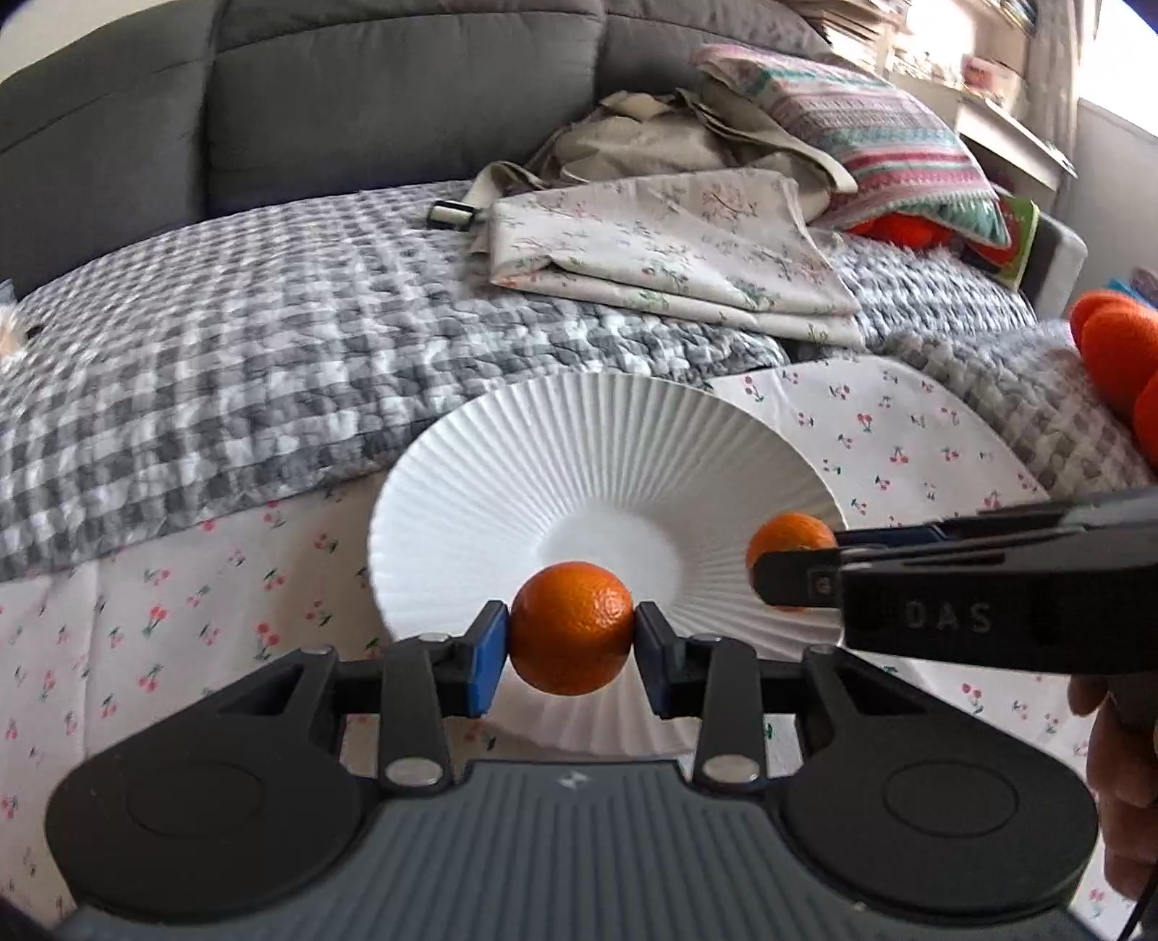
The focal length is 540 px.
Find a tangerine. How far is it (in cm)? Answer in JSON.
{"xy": [572, 615], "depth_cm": 13.4}
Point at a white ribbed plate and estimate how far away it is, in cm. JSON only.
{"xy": [645, 478], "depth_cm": 28.8}
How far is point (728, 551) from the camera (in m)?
0.26
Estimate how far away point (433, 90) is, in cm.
56.0
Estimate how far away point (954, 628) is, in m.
0.09
